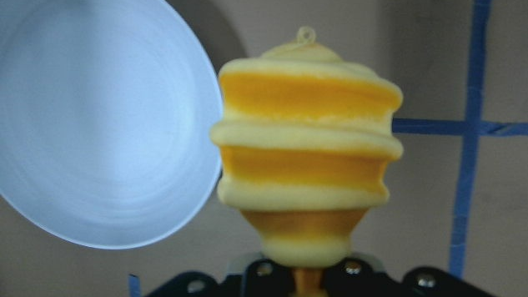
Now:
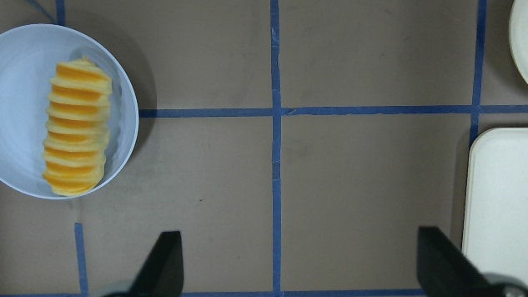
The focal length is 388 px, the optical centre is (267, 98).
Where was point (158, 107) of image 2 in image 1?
hidden
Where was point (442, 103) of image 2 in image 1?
out of view
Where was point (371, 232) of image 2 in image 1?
out of view
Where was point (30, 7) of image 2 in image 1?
out of view
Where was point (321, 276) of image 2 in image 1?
out of view
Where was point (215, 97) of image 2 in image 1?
hidden
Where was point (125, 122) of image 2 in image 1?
hidden
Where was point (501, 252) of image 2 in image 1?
out of view
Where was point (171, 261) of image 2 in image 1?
on the gripper
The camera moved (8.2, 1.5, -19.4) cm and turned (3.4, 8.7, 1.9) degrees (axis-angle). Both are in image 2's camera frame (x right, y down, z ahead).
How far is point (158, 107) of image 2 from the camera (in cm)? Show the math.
Match in image 1: hidden, so can't triangulate
Depth ≈ 45.6 cm
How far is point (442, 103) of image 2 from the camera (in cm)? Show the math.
Match in image 1: out of view, so can't triangulate
Depth ≈ 45.6 cm
